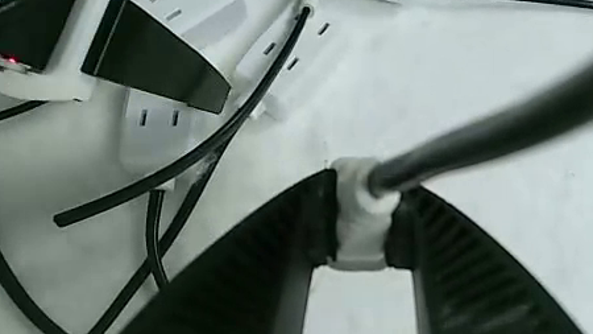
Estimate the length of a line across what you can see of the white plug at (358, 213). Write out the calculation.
True span ≈ 1.1 cm
Endpoints: (338, 214), (392, 213)
Apparent span = √((392 − 338)² + (214 − 213)²) = 54 px
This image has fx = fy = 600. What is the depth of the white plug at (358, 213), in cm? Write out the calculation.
Distance from the camera = focal length × true span / apparent span = 600 × 1.1 / 54 = 12.2 cm
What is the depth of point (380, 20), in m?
0.289
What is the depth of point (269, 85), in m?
0.242
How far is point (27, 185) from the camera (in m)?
0.233
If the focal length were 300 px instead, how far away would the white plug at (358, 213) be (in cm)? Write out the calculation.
Distance from the camera = focal length × true span / apparent span = 300 × 1.1 / 54 = 6.1 cm
